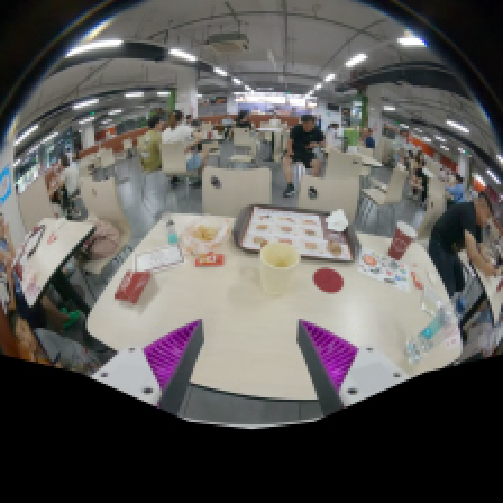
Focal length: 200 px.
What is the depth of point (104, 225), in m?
0.987
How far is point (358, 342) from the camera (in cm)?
36.9
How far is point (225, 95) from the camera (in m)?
5.686
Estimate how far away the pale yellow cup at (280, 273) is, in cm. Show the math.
Real size ≈ 12.0 cm
Opposite edges: (280, 243), (280, 293)
Size in the image = 293 − 243 = 50 px
Depth = focal length × real size / size in the image = 200 × 12.0 / 50 = 48.0 cm
